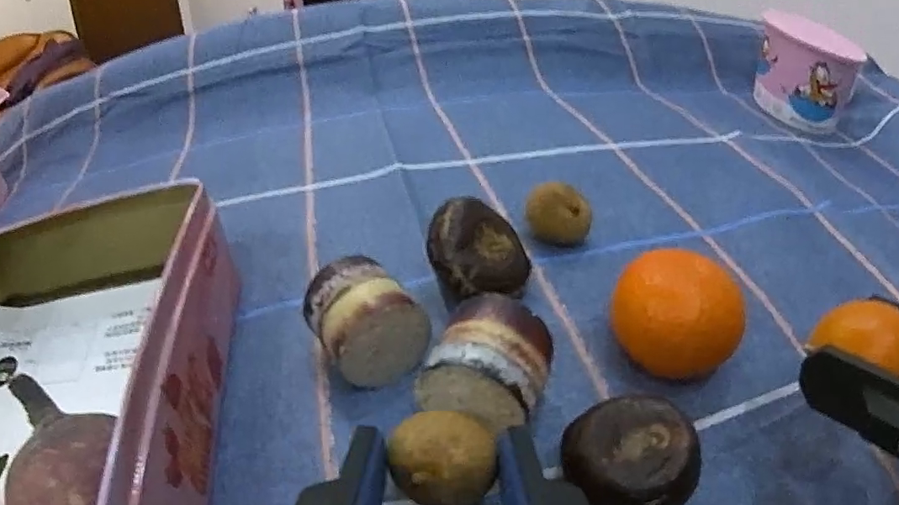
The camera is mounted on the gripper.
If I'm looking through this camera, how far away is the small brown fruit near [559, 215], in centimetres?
Approximately 20.7 centimetres
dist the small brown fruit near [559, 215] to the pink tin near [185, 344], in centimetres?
Approximately 15.0 centimetres
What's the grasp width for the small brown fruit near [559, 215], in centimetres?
Approximately 2.9 centimetres
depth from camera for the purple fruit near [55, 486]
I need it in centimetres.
Approximately 8.7 centimetres
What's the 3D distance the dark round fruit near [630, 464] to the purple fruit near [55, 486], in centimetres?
Approximately 13.7 centimetres
